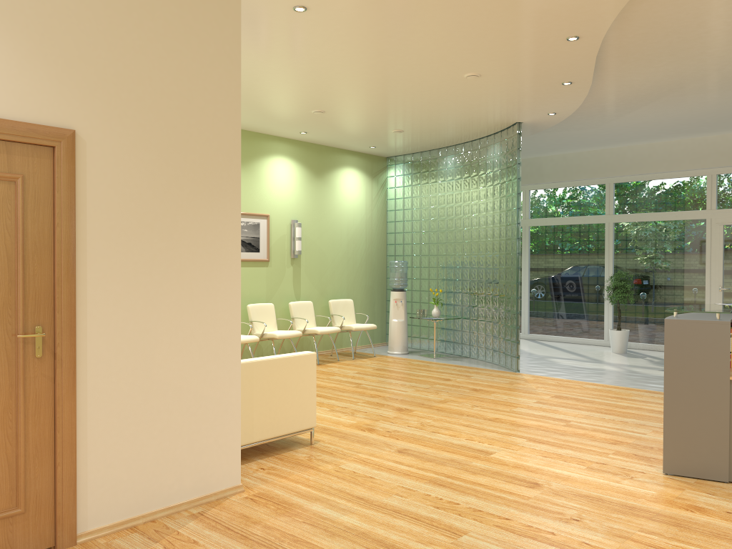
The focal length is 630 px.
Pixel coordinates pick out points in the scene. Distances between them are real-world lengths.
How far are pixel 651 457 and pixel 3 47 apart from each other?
16.1 ft

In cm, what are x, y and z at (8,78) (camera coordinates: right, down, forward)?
(-169, -92, 300)

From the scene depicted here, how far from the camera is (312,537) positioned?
3345 mm

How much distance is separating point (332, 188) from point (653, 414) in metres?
6.00

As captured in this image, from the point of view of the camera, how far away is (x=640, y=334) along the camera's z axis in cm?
1093

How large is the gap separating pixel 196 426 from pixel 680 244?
9248 millimetres

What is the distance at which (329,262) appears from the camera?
33.7 feet

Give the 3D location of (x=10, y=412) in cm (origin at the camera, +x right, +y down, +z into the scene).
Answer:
(-170, 66, 303)

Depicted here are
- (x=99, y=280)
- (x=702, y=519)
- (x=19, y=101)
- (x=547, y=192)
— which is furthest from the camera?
(x=547, y=192)

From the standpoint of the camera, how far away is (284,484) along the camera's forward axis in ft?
13.6

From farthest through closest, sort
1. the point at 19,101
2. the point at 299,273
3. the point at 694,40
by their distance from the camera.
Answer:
1. the point at 299,273
2. the point at 694,40
3. the point at 19,101

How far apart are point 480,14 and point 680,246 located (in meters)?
7.28

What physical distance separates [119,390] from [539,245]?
10009 millimetres

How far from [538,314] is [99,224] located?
1012cm

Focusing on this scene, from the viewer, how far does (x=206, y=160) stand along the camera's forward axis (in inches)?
150

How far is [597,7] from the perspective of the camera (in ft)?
15.4

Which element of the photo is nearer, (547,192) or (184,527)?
(184,527)

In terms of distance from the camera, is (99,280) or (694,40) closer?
(99,280)

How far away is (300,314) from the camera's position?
9564 millimetres

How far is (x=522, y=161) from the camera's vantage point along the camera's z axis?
40.3 feet

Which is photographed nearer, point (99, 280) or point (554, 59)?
point (99, 280)

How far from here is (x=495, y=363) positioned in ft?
30.1

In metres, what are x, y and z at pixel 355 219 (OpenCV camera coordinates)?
(-0.18, -0.94, 10.72)
